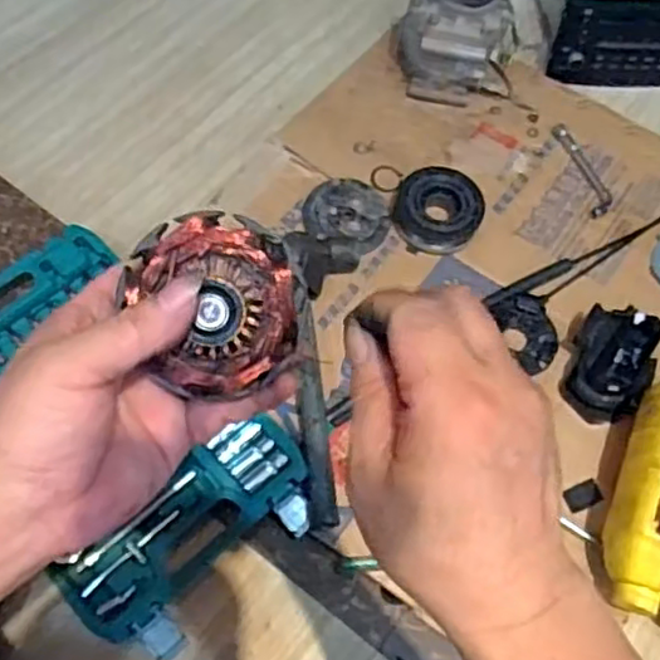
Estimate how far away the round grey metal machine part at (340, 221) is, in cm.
95.9
